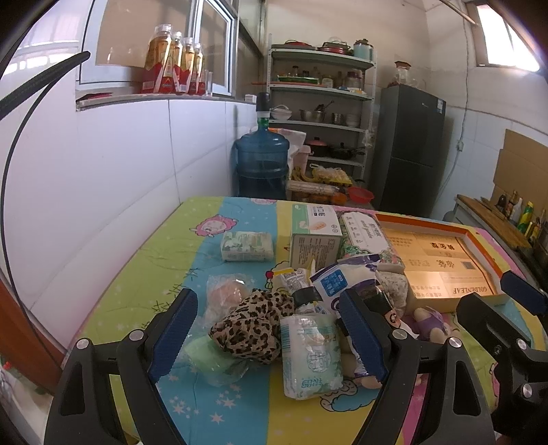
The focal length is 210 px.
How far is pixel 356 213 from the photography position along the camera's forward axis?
33.1cm

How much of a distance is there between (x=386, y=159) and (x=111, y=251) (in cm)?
212.0

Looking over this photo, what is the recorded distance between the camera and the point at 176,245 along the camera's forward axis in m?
0.35

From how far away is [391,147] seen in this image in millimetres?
1577

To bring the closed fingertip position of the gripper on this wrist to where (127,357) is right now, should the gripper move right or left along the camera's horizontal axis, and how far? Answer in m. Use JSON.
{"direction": "left", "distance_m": 0.052}

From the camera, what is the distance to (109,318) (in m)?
0.20

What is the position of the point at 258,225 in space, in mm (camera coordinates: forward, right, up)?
(403, -23, 17)

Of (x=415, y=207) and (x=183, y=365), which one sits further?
(x=415, y=207)

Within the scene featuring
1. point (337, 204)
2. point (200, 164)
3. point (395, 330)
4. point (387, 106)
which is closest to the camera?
point (395, 330)

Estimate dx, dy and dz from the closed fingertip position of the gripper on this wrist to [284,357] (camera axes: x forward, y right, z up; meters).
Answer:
(0.030, 0.012, -0.071)

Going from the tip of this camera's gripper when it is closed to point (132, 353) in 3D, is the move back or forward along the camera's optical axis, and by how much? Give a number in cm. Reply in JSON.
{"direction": "back", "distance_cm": 7.4}

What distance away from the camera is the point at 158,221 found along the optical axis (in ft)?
1.38

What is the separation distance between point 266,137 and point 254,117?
54.7 cm

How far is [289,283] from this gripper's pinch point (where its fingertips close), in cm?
12.1

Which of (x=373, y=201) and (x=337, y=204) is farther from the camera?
(x=373, y=201)

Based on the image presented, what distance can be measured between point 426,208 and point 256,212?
2233 mm

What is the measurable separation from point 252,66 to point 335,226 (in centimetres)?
214.4

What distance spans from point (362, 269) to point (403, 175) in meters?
2.00

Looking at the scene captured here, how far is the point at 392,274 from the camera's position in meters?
0.22

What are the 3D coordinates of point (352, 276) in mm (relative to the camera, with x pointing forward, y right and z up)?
(176, 73, -37)

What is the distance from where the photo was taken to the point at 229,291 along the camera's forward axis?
0.726 ft

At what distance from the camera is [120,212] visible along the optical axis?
0.972ft

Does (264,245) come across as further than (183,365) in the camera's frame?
Yes

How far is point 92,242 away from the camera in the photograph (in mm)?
233

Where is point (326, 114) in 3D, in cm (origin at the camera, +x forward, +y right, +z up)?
(190.8, 58.6, 125.8)

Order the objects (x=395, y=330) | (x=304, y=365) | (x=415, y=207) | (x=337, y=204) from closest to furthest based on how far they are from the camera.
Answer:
(x=395, y=330) → (x=304, y=365) → (x=337, y=204) → (x=415, y=207)

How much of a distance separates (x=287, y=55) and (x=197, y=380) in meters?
2.29
